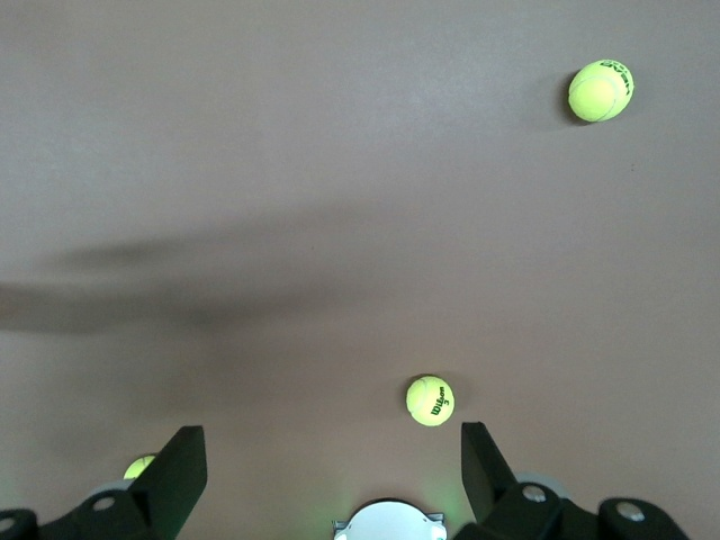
Q1. How far is the spot at pixel (536, 267) away from the spot at pixel (459, 447)?
(a) 7 inches
(b) 12 inches
A1. b

Q2. In this picture, how far from the camera is the spot at pixel (536, 267)?
(a) 48 inches
(b) 24 inches
A2. b

Q3. whats closer to the camera the spot at pixel (480, 232) or the spot at pixel (459, 447)
(a) the spot at pixel (459, 447)
(b) the spot at pixel (480, 232)
A3. b

Q4. From where this photo was taken, how far away is the spot at pixel (689, 314)?
(a) 236 inches
(b) 51 inches
(c) 24 inches
(d) 110 inches
A4. c

Q5. How far is the spot at pixel (53, 335) away from the spot at pixel (689, 314)?
(a) 36 inches
(b) 19 inches
(c) 10 inches
A5. a

Q6. How far back from the lens is the spot at pixel (628, 305)?
(a) 13 inches
(b) 24 inches
A6. b

Q7. Work out how far the spot at pixel (683, 303) is from the camera's viewpoint.
(a) 24 inches
(b) 76 inches
(c) 43 inches
(d) 13 inches
A7. a

